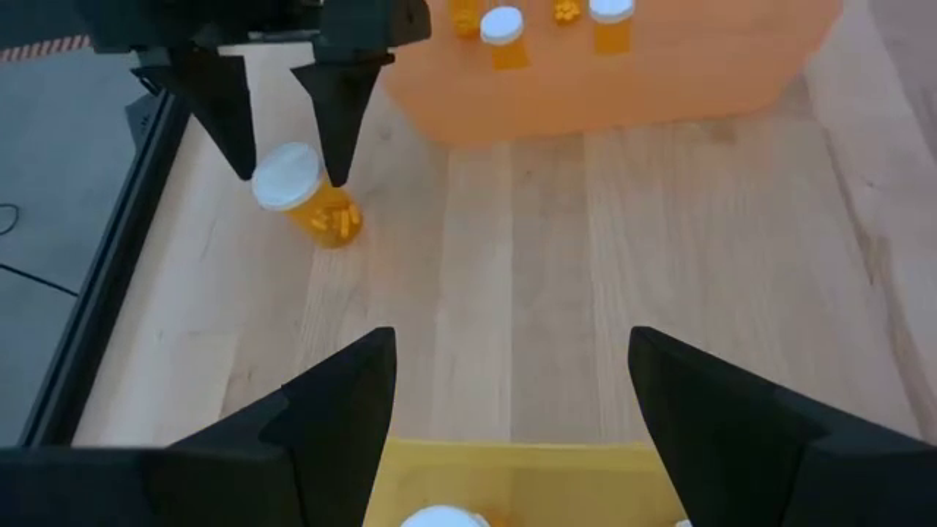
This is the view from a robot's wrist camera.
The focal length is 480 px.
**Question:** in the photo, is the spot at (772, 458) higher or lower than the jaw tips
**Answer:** Lower.

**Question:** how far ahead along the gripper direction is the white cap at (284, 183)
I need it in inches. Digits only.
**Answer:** 7.0

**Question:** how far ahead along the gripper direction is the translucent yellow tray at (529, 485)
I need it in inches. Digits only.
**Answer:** 3.6

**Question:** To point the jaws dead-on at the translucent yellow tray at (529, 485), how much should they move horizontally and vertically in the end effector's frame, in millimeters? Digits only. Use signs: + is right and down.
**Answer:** (+18, +130)

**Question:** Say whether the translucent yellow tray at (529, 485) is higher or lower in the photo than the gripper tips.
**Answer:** Lower.

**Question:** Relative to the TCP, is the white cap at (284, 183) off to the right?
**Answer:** No.

